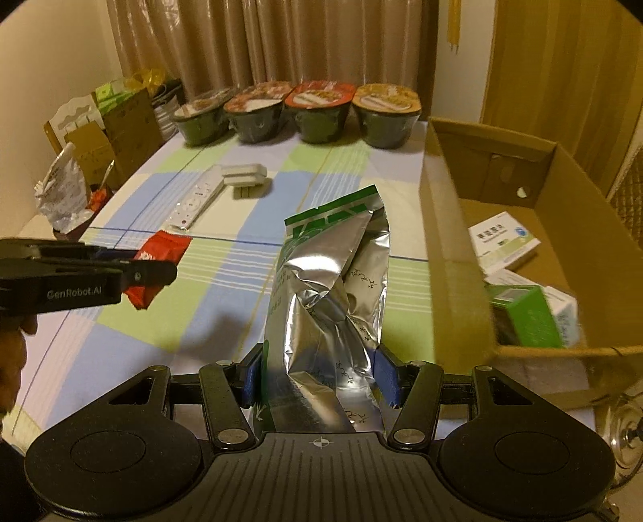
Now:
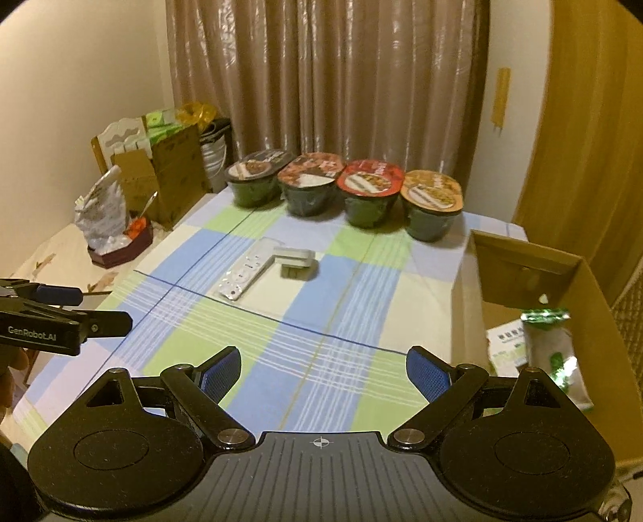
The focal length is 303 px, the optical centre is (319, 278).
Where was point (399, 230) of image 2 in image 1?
[356, 142]
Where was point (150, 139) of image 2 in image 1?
[100, 110]
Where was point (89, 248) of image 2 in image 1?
[54, 230]
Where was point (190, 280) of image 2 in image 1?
[142, 221]
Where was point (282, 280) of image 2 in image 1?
[235, 201]
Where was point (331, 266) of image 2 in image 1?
[285, 181]
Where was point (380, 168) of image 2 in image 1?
[330, 85]
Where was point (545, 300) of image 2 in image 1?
[523, 194]
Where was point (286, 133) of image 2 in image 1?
[239, 81]
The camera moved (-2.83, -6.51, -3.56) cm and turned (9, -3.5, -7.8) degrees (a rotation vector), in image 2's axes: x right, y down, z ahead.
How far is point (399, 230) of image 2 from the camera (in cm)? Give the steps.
Same point in image 1: (356, 142)
Lens distortion: too large to triangulate
Estimated depth ~ 61.3 cm
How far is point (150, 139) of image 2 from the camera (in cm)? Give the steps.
Same point in image 1: (100, 110)
Lens distortion: too large to triangulate
Estimated depth ~ 100.2 cm
